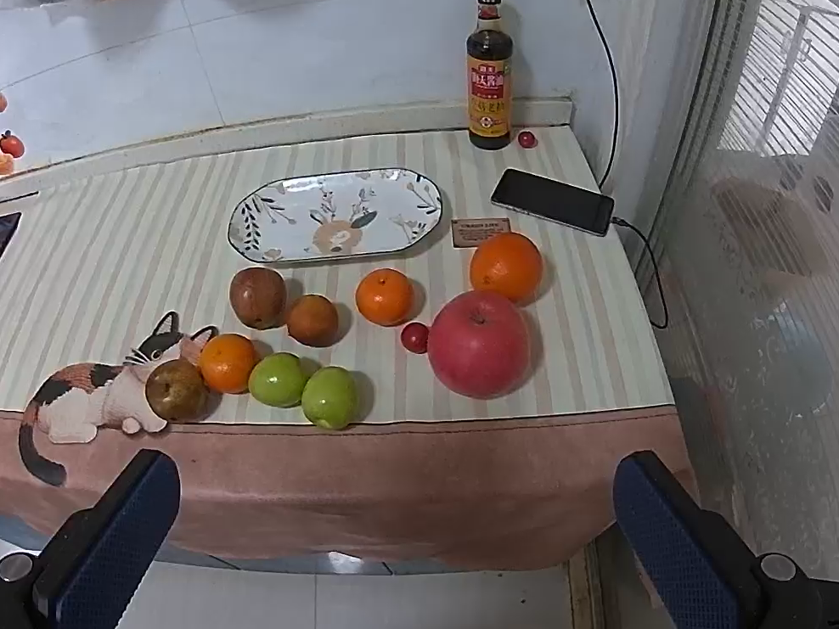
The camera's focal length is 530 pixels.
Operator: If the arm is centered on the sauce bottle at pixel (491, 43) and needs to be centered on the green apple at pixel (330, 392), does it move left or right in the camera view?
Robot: left
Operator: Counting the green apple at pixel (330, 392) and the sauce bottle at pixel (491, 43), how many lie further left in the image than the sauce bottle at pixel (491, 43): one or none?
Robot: one
